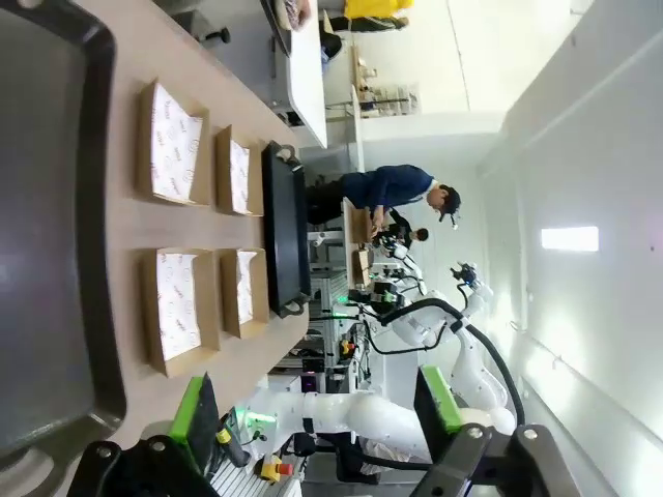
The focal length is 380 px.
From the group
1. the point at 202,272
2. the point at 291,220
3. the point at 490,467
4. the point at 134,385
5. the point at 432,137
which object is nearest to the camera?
the point at 490,467

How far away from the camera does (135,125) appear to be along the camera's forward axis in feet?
1.261

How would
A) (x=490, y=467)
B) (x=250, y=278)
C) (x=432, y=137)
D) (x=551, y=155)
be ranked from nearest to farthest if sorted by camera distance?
1. (x=490, y=467)
2. (x=250, y=278)
3. (x=551, y=155)
4. (x=432, y=137)

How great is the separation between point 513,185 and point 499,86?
1225 mm

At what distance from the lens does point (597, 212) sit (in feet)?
7.591

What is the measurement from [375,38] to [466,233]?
9.239ft

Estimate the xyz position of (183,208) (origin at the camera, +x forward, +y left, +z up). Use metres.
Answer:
(0.497, 0.196, 0.066)

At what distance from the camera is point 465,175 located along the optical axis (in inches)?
185.05

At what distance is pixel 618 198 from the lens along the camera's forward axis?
201.2cm

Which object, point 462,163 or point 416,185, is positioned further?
point 462,163

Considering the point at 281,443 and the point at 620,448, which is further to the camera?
the point at 620,448

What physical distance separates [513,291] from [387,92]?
2.823 metres

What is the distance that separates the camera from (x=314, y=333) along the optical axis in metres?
2.756

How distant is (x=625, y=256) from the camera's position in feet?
6.441

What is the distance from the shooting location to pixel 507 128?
3.981m

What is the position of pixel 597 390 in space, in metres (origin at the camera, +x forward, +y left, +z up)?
(2.157, -2.033, -1.007)

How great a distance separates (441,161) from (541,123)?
1669 mm

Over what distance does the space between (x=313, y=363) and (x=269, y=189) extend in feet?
7.128

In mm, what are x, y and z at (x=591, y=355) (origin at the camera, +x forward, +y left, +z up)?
(2354, -2083, -781)

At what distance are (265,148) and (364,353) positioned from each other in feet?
8.046

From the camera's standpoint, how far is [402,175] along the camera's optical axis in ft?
8.291

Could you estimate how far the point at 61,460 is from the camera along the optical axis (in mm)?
215

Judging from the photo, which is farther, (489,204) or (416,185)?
(489,204)
